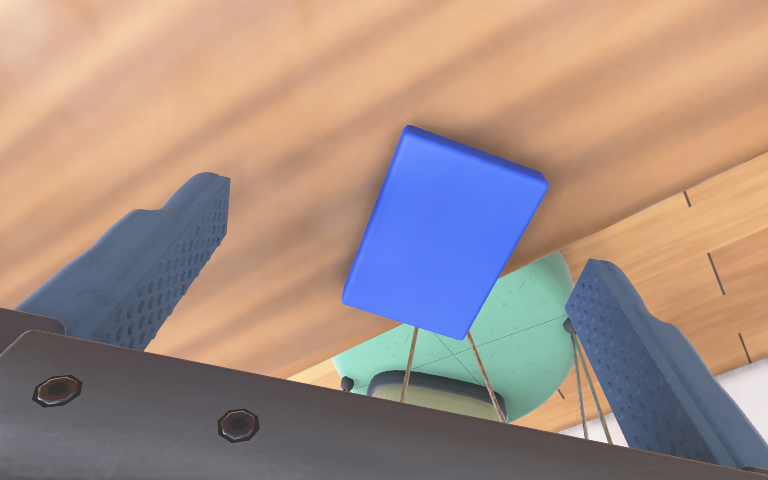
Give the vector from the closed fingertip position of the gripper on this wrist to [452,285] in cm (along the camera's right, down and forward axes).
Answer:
(1.8, 1.5, 2.3)

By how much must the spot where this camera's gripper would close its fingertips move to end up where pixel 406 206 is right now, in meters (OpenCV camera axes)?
(0.000, -0.013, 0.009)

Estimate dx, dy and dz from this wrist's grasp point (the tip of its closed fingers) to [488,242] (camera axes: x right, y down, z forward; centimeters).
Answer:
(2.9, -0.1, 1.4)

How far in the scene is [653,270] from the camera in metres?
1.098

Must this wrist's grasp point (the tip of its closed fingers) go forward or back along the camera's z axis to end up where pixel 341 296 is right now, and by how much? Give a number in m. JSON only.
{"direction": "forward", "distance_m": 0.042}

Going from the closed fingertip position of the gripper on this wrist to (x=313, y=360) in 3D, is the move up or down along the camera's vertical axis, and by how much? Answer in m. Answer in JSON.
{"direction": "down", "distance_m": 0.051}

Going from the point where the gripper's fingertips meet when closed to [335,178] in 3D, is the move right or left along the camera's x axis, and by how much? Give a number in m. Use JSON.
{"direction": "left", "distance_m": 0.024}

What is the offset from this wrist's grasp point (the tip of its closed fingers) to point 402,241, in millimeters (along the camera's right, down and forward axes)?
(-1, -1, 15)

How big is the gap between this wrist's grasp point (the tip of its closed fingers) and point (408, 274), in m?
0.024

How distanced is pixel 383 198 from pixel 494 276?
0.160 ft

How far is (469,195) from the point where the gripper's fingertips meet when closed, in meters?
0.027

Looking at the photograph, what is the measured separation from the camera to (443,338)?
3.092 ft

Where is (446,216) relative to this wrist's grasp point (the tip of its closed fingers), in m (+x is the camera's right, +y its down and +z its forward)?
(0.014, -0.010, 0.010)

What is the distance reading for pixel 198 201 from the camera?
12.7 centimetres

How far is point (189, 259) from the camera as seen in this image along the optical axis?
0.400 ft

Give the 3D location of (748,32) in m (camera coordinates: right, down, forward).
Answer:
(0.106, -0.060, 0.142)

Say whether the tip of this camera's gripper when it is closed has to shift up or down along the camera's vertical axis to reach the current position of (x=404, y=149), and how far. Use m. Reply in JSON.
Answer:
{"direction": "up", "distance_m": 0.030}

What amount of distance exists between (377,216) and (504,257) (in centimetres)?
4.6

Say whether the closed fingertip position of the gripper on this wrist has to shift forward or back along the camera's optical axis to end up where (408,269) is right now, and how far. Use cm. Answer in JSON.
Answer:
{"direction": "forward", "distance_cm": 2.0}

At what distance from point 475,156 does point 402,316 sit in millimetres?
66
